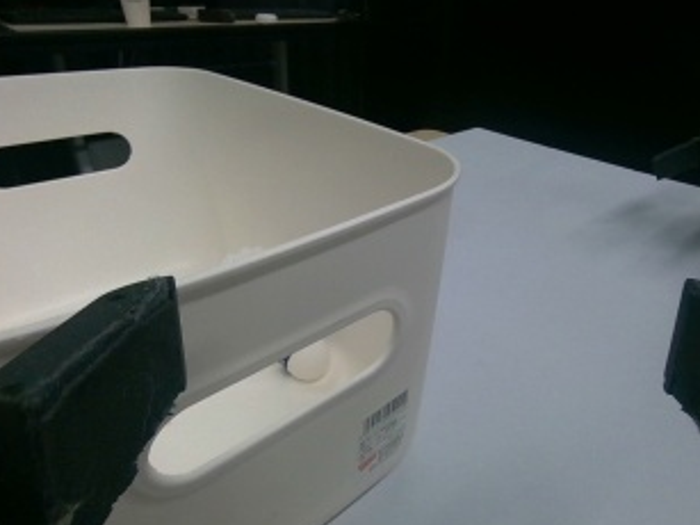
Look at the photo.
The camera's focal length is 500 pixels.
- the spot at pixel <147, 144> camera range: 338 mm.
- the spot at pixel <26, 259> distance from lens: 316 mm.
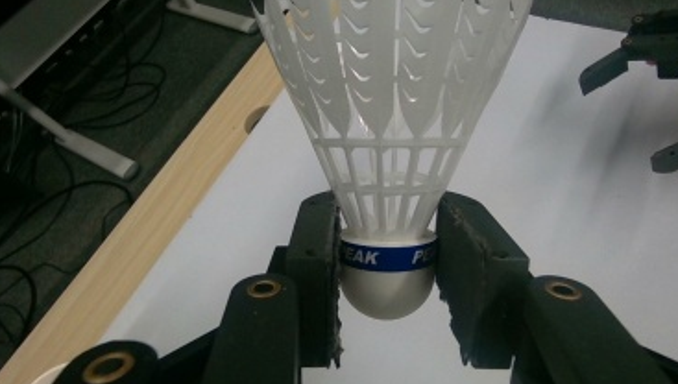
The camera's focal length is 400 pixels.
- the spot at pixel <189, 192> camera range: 484 mm.
- the spot at pixel <621, 277> distance from lens: 321 mm.
